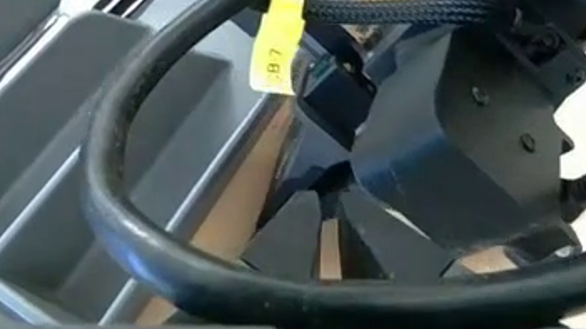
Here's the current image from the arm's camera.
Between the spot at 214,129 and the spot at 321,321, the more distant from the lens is the spot at 214,129.
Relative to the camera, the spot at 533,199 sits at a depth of 14.1cm.
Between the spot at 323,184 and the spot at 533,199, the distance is 9.8cm.
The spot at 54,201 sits 23.5cm from the camera.
